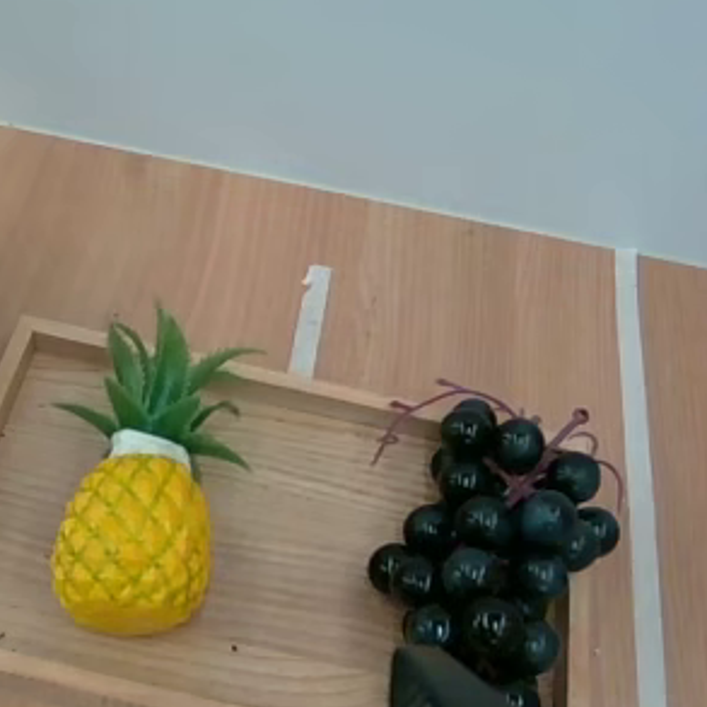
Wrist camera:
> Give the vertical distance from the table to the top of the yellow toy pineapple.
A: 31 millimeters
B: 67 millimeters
B
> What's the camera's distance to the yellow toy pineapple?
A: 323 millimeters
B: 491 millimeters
A
